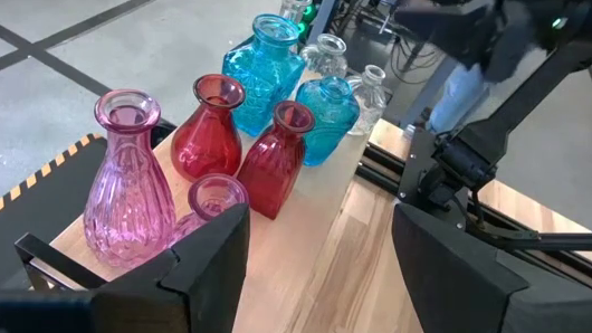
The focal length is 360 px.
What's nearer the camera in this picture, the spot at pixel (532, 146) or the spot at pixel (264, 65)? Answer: the spot at pixel (264, 65)
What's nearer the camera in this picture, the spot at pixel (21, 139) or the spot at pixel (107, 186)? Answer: the spot at pixel (107, 186)
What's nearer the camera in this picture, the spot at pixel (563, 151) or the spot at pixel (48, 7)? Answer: the spot at pixel (48, 7)
